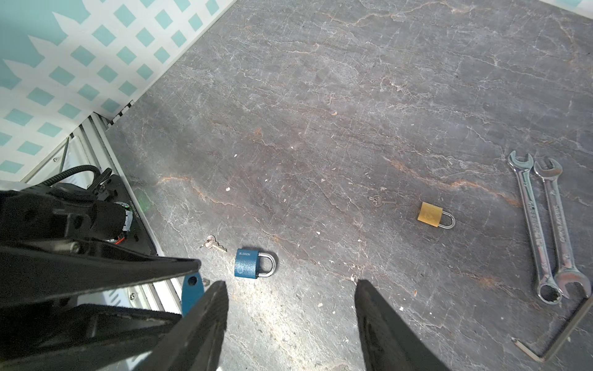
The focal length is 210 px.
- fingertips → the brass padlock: 10.0 inches
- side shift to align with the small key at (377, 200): 5.0 inches to the right
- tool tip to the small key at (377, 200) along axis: 7.5 inches
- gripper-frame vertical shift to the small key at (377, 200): 2.9 inches down
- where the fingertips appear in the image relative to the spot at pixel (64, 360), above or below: above
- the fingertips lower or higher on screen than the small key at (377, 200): lower
